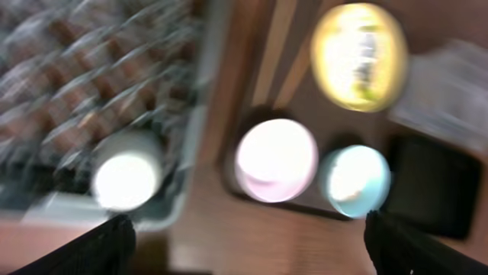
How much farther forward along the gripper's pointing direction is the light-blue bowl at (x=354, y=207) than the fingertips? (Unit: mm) 271
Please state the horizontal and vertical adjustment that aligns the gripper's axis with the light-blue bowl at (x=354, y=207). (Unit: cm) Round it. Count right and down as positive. +19, +23
